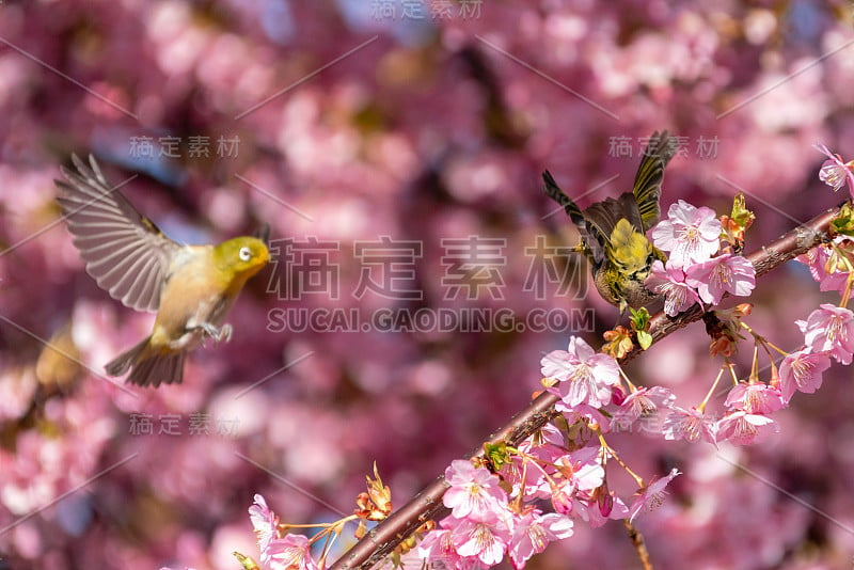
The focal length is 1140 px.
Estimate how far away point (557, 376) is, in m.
0.536
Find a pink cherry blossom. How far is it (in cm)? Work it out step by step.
Position in the image: (581, 374)
Edge pixels: (543, 357), (610, 386)
Apparent span = √((610 - 543)² + (386 - 357)²) = 73 px
Real span ≈ 3.4 cm
Distance = focal length × real span / apparent span = 1140 × 3.4 / 73 = 53.1 cm
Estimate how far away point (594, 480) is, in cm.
55.0
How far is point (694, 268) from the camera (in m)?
0.540
